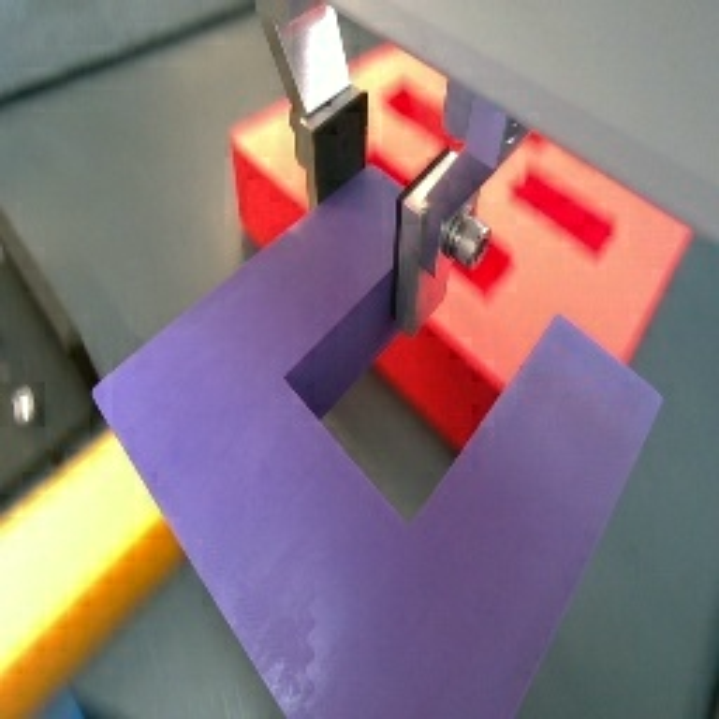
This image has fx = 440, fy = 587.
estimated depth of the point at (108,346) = 252 millimeters
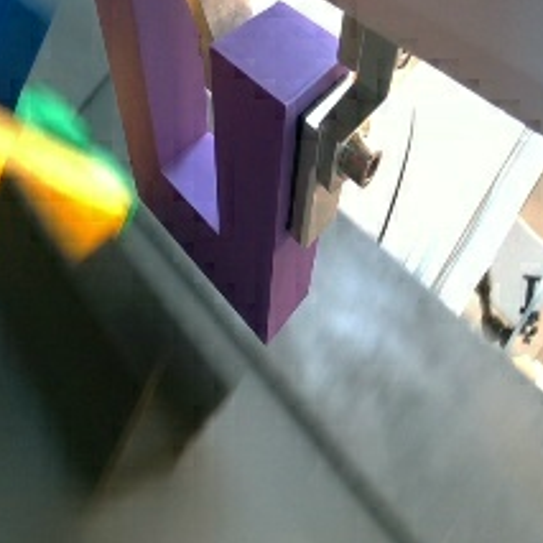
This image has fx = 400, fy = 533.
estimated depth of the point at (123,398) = 147 millimeters
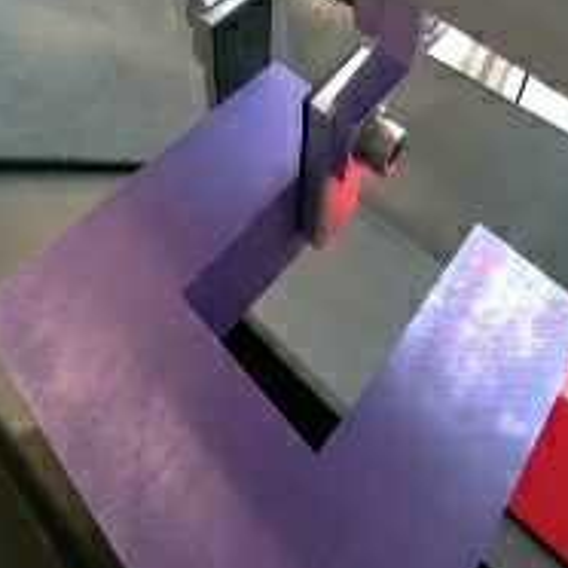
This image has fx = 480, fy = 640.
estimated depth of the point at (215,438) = 124 millimeters
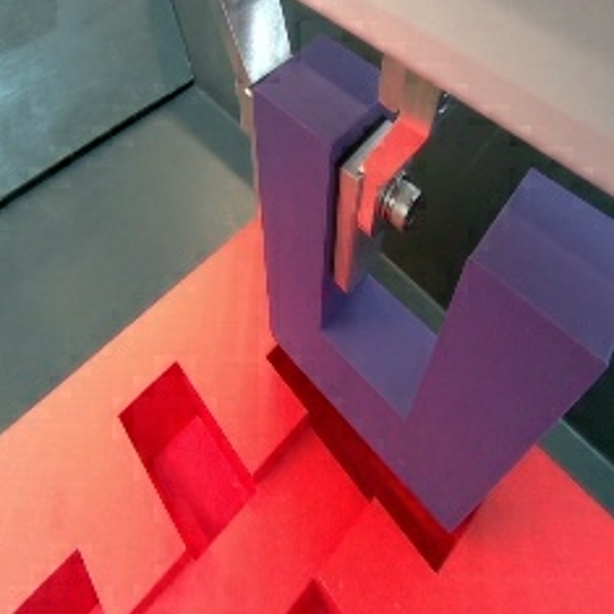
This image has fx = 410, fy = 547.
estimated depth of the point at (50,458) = 182 millimeters
